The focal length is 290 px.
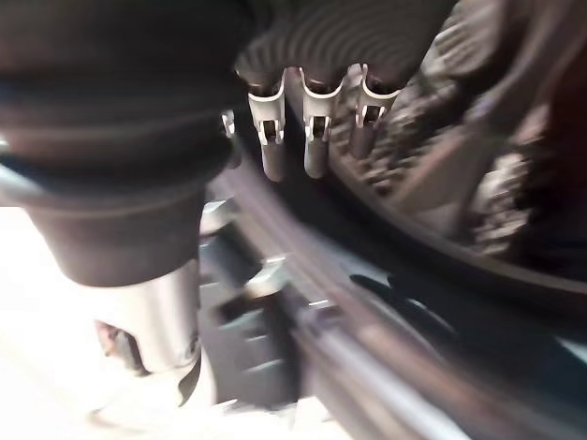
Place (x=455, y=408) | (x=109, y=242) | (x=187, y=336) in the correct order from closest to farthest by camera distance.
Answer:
1. (x=109, y=242)
2. (x=187, y=336)
3. (x=455, y=408)

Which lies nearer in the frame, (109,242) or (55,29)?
(55,29)

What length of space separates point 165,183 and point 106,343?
0.067 metres

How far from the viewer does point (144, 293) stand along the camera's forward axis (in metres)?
0.080

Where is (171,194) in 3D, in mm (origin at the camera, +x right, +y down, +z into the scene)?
(-26, -6, 63)

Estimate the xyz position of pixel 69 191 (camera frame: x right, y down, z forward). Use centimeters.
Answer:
(-4.2, -0.5, 5.4)

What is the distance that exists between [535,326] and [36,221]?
0.254 metres

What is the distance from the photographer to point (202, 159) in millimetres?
65

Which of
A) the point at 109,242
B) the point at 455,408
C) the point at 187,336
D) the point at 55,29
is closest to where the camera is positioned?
the point at 55,29

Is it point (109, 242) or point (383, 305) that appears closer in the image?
point (109, 242)

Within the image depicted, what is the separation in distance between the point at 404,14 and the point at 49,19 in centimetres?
6.7

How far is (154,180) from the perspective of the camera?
6.0 centimetres

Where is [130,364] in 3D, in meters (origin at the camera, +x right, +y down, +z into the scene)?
(-0.055, 0.049, 0.095)

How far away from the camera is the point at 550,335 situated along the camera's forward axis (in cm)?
18.6

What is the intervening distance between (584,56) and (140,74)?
9.57 inches

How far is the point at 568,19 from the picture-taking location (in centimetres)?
17.8

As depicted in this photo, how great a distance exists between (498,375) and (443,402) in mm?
38

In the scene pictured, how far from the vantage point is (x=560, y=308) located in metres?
0.190

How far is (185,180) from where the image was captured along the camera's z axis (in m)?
0.063

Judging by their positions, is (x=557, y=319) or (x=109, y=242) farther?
(x=557, y=319)

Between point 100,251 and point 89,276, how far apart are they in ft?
0.037

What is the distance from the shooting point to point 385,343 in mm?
193

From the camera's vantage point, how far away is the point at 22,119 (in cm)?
4.6
